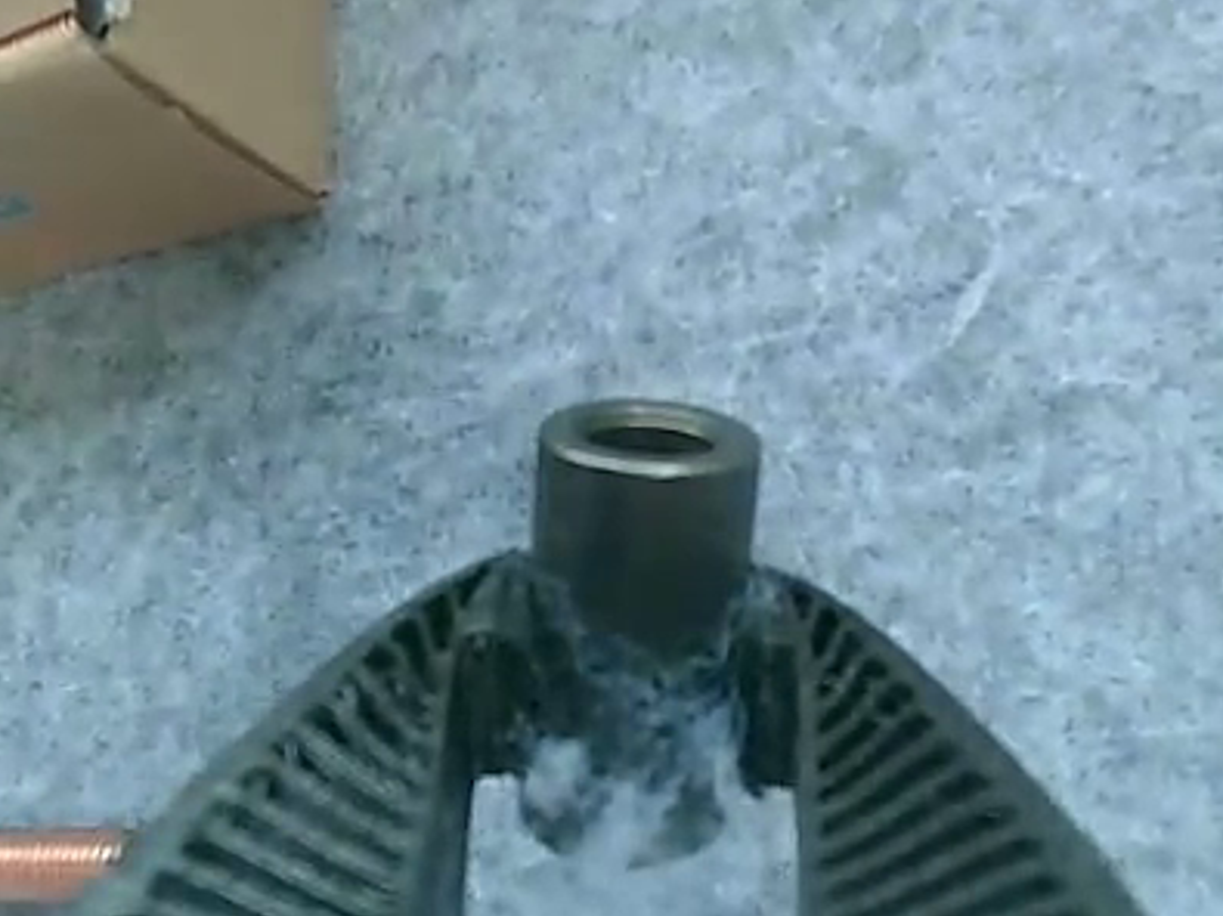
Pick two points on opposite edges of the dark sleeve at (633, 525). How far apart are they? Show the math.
Physical span ≈ 1.7 cm
Endpoints: (534, 517), (750, 536)
Apparent span = √((750 - 534)² + (536 - 517)²) = 217 px
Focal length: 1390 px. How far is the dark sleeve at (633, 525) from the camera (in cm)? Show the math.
Depth = focal length · physical span / apparent span = 1390 · 1.7 / 217 = 10.9 cm
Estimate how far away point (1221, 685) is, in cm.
15.2
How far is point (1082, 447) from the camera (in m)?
0.164
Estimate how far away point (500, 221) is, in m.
0.200
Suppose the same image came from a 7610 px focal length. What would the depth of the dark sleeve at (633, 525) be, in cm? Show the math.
Depth = focal length · physical span / apparent span = 7610 · 1.7 / 217 = 59.6 cm
